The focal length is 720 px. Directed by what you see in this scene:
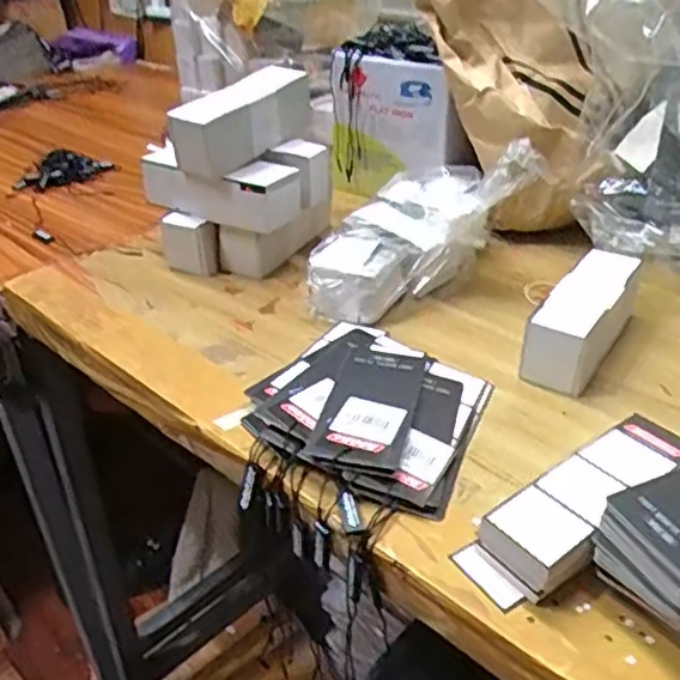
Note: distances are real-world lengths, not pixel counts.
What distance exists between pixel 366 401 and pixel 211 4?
0.723 meters

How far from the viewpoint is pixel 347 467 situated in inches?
14.48

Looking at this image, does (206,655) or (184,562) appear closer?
(206,655)

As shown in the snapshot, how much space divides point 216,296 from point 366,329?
12.7 cm

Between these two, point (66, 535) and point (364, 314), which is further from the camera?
point (66, 535)

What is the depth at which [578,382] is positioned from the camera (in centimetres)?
44.3

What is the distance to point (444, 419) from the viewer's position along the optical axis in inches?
16.31

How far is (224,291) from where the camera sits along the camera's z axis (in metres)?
0.560

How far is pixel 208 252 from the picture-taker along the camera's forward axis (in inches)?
22.50

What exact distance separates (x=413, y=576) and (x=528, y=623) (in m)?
0.054

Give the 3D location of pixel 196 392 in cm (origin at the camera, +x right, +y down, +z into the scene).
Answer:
(-8.9, 3.2, 44.9)

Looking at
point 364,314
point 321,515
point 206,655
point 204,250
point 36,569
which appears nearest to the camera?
point 321,515

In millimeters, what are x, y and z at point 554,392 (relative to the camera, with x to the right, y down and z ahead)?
(132, 32, 444)

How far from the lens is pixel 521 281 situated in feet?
1.880

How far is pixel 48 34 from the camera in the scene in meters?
1.378

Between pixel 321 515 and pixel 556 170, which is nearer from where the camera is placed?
pixel 321 515

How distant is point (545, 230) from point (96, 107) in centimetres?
83.5

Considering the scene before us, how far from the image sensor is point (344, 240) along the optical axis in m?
0.532

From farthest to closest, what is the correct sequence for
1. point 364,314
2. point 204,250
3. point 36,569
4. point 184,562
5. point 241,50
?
1. point 36,569
2. point 184,562
3. point 241,50
4. point 204,250
5. point 364,314

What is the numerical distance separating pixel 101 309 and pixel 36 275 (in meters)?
0.104

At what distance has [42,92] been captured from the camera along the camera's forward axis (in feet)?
3.779

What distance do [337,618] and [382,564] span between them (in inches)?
28.66

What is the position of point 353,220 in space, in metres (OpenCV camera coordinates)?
(0.010, -0.090, 0.545)
